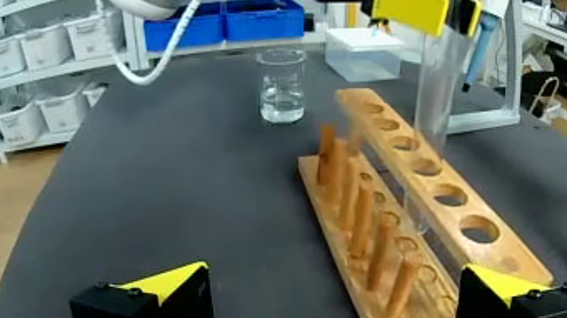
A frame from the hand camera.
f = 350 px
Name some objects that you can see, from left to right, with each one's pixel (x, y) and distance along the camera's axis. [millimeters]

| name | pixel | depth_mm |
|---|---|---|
| white storage bin | [62, 109] | 1581 |
| white storage bin | [94, 35] | 1456 |
| blue plastic bin | [205, 27] | 1616 |
| clear glass beaker | [280, 99] | 435 |

